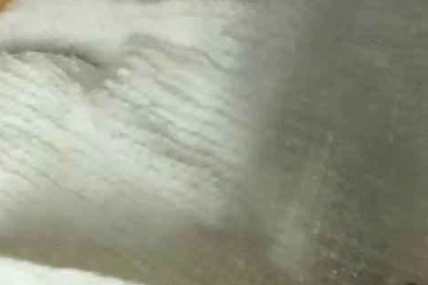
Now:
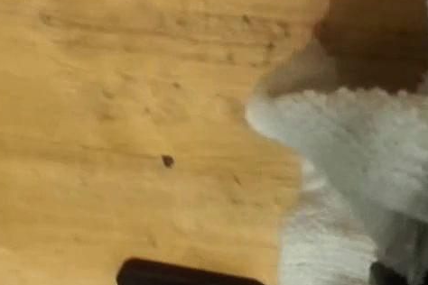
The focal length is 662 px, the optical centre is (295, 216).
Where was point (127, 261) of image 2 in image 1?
out of view
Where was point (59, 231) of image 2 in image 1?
out of view
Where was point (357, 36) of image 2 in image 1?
out of view
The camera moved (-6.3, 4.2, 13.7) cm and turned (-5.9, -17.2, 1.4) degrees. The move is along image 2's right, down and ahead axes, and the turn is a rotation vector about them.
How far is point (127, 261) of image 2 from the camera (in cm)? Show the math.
Match in image 1: out of view, so can't triangulate
Depth by eye ≈ 32.3 cm
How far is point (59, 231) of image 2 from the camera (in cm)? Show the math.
Match in image 1: out of view, so can't triangulate
Depth by eye ≈ 31.8 cm
